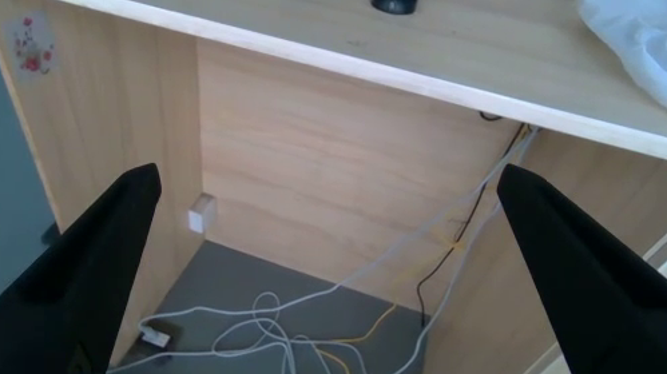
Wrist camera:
Measure the straight-line distance from the point at column 467, row 178 to the point at column 149, row 359. In centimetres, please. Answer: Roughly 91.1cm.
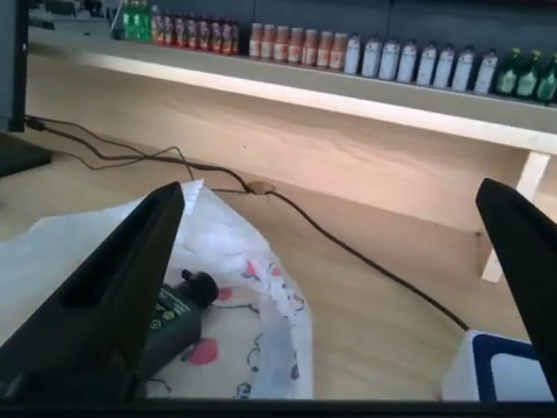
Measure the straight-line distance from the point at column 536, row 30 to the point at column 315, row 124. In centimetres, please. Answer: Roughly 157.9cm.
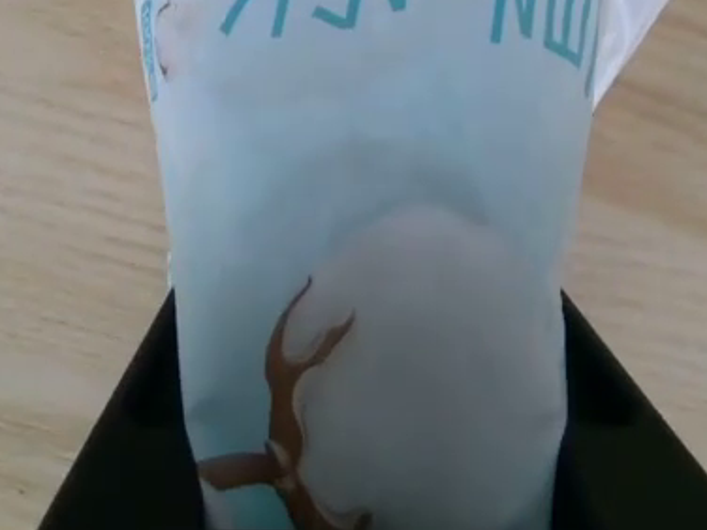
Measure the straight-line distance from the point at column 694, row 309 to the point at column 119, row 286. In centimetres, please. Answer: Roughly 14.8cm.
